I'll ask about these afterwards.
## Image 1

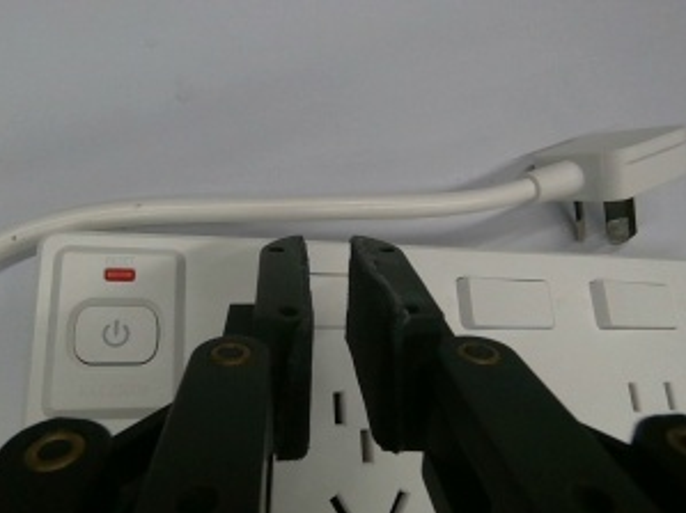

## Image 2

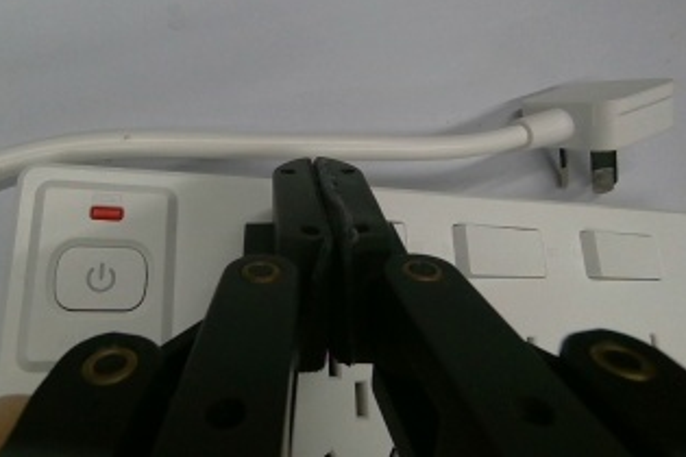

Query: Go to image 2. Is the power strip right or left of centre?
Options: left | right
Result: left
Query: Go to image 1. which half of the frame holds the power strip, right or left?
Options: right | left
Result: right
